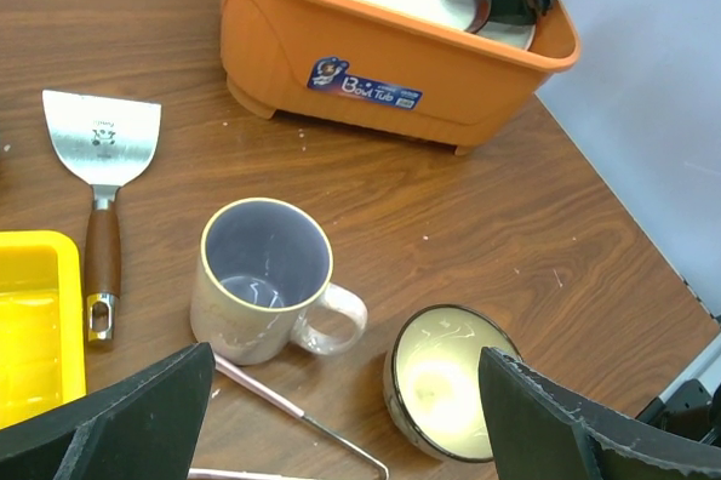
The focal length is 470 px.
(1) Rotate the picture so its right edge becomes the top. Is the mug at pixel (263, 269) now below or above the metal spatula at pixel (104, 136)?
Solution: above
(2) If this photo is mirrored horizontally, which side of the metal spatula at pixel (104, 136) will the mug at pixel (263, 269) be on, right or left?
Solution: left
